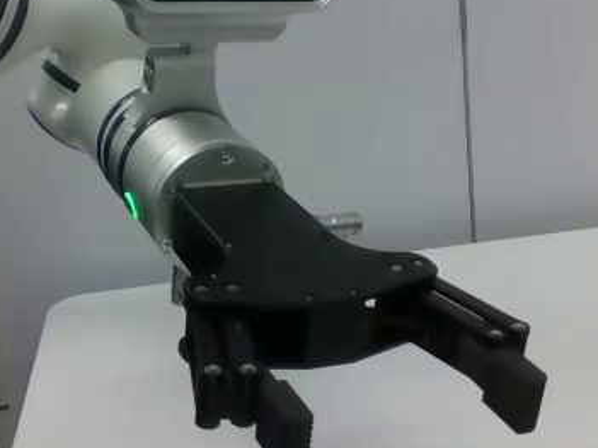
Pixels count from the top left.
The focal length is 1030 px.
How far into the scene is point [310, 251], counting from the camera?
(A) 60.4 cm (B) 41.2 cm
B
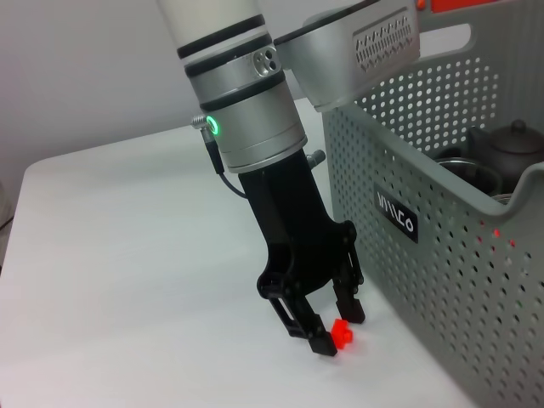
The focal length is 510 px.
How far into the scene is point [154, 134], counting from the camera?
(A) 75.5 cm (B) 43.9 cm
A
